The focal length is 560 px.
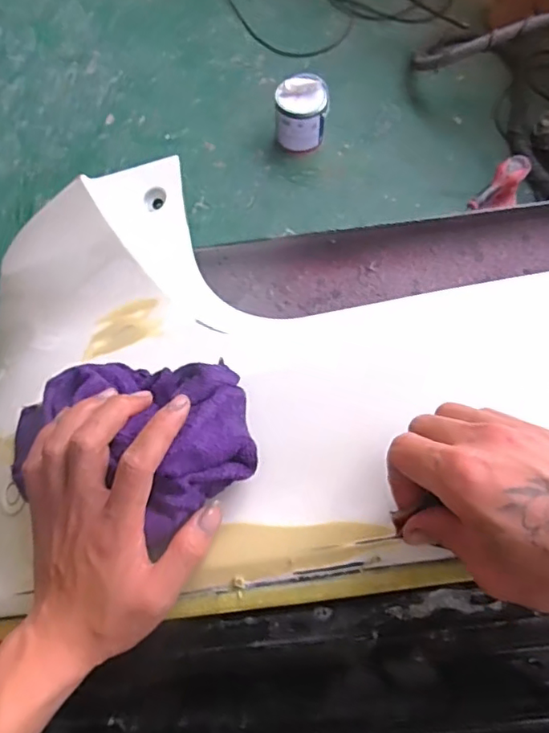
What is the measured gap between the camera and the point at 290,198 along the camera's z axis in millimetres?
1752

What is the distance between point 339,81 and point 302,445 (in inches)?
72.94

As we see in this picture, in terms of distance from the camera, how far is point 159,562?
0.334 metres

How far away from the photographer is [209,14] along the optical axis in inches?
79.67

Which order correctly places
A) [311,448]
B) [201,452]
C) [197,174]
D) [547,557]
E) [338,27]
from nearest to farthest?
[547,557]
[201,452]
[311,448]
[197,174]
[338,27]

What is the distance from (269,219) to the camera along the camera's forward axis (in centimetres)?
173.2

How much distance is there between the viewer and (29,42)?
80.87 inches

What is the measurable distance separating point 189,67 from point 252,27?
282 millimetres

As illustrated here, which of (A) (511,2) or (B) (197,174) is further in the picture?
(A) (511,2)

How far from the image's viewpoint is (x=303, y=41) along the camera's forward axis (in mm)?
2000

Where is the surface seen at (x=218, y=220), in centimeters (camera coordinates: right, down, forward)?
(-16.5, -43.2, 166.6)

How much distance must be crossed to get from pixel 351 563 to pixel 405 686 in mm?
69

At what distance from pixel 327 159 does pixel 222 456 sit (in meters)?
1.599

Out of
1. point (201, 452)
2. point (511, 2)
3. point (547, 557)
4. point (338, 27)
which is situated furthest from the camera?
point (338, 27)

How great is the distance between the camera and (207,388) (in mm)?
358

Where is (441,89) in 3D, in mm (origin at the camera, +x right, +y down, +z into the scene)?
(547, -904, 1837)

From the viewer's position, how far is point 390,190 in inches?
66.99

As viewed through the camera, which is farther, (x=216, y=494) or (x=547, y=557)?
(x=216, y=494)

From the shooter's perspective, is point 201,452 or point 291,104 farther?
point 291,104

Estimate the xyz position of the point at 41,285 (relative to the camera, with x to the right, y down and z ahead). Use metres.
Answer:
(-0.253, -0.088, 0.610)

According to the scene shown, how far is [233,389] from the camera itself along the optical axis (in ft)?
1.202

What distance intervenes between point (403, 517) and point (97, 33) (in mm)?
2310

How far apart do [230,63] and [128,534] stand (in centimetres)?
197.8
